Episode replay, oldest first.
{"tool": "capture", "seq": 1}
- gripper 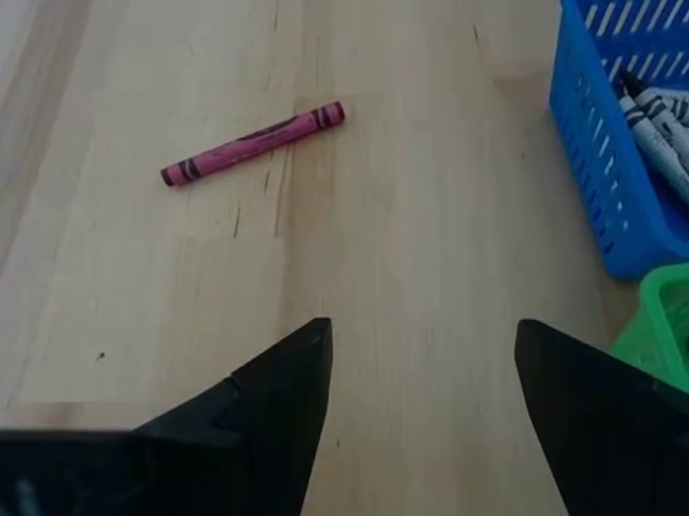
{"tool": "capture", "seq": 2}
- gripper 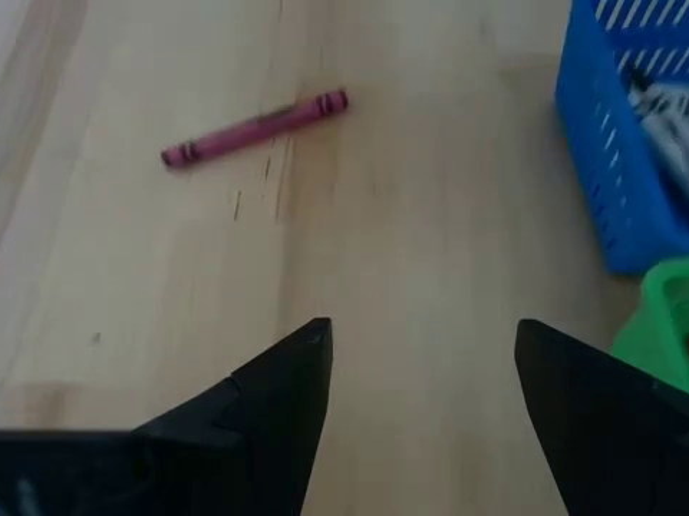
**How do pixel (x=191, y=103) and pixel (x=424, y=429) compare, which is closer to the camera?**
pixel (x=424, y=429)

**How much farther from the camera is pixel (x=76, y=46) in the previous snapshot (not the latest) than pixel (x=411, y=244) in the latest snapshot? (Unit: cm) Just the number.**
5.8

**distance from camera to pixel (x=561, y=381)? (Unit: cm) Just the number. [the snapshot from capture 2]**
8.2

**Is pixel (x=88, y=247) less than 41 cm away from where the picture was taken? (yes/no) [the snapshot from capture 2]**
yes

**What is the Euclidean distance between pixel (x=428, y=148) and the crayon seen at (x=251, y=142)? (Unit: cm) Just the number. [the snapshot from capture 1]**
7.7

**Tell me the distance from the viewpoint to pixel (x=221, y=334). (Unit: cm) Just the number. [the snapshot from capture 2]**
17.4

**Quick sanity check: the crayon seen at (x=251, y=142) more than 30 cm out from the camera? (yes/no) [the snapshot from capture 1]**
no

